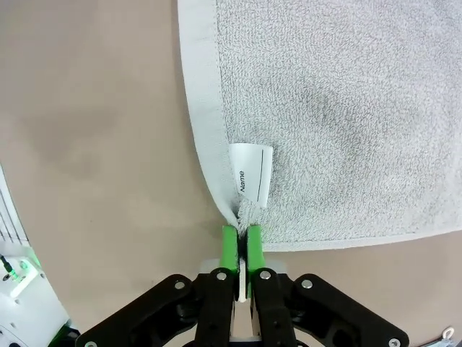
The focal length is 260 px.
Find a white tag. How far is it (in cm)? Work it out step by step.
Location: (252, 173)
Edges: (248, 199), (251, 144)
Apparent size = √((251 − 248)² + (199 − 144)²) = 55 px
True size ≈ 3.2 cm
Depth = focal length × true size ÷ apparent size = 260 × 3.2 ÷ 55 = 15.1 cm
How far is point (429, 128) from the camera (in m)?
0.131
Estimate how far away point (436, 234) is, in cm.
16.4
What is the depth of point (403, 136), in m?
0.135
